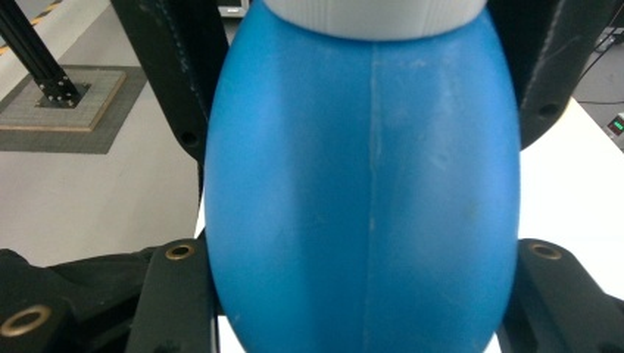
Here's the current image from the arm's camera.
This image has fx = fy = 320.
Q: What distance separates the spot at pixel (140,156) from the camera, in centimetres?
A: around 127.3 centimetres
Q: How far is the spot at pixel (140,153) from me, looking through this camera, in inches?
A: around 50.6 inches
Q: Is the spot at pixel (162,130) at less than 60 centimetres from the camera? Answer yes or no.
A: no
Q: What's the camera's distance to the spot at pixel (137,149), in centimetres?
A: around 130.0 centimetres
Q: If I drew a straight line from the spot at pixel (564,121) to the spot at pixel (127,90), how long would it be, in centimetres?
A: around 168.7 centimetres
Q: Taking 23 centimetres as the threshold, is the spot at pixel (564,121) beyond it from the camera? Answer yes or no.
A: yes
